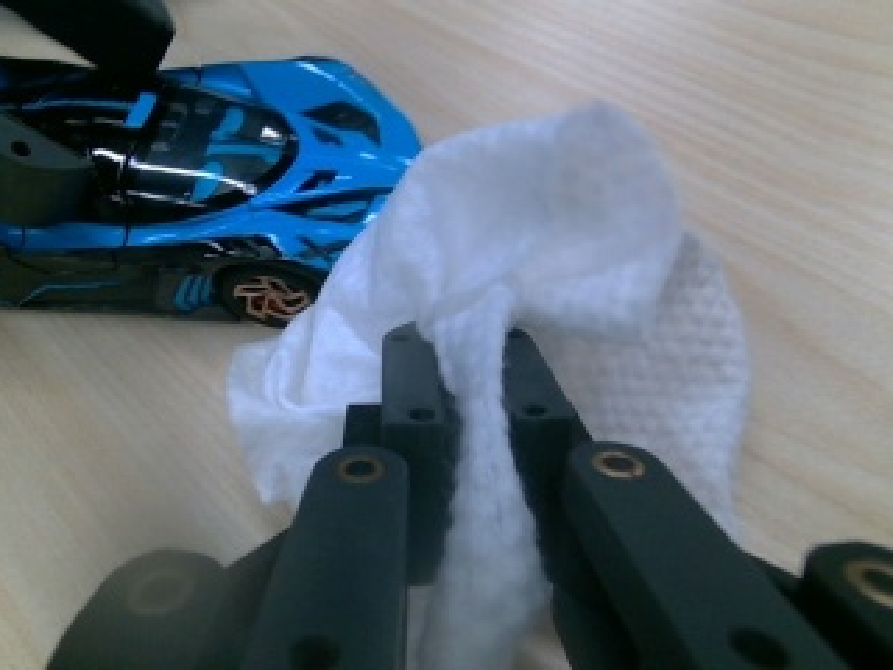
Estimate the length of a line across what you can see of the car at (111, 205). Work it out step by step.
Physical span ≈ 5.2 cm
Opposite edges: (104, 309), (120, 80)
Apparent span = √((120 - 104)² + (309 - 80)²) = 230 px
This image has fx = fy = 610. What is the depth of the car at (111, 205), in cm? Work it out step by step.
Depth = focal length × physical span / apparent span = 610 × 5.2 / 230 = 13.8 cm
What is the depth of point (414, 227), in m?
0.10
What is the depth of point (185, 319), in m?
0.14
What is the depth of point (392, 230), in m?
0.10
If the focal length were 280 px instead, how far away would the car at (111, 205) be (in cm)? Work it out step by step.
Depth = focal length × physical span / apparent span = 280 × 5.2 / 230 = 6.3 cm
